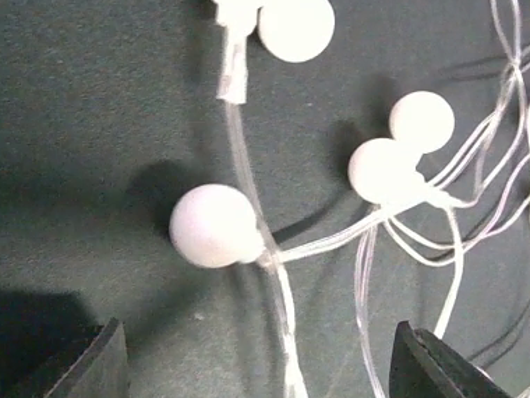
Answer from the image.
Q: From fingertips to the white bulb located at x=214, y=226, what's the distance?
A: The gap is 2.4 centimeters.
